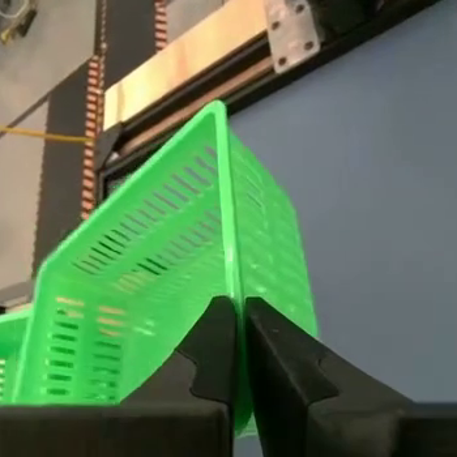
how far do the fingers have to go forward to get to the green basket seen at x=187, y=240 10.1 cm
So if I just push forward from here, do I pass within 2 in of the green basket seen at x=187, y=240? Yes
